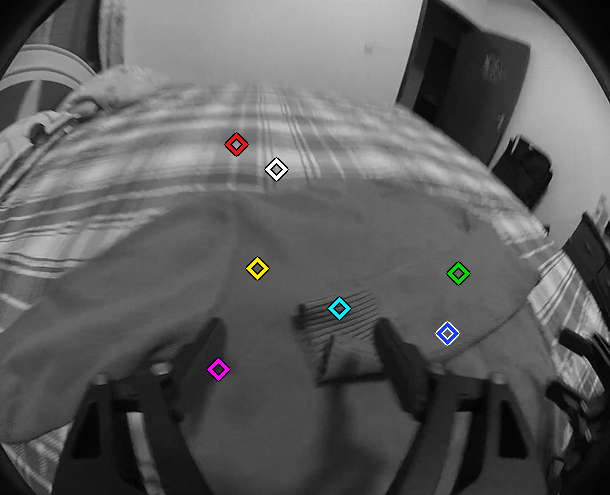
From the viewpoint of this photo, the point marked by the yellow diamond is 17.8 centimeters away.
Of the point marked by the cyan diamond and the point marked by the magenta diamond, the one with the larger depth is the point marked by the cyan diamond.
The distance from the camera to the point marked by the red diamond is 34.3 centimeters.
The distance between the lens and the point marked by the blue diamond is 16.3 centimeters.
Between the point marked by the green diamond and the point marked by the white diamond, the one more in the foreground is the point marked by the green diamond.
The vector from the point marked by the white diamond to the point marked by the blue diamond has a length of 28.9 centimeters.
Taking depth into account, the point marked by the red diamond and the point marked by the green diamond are 36.8 centimeters apart.
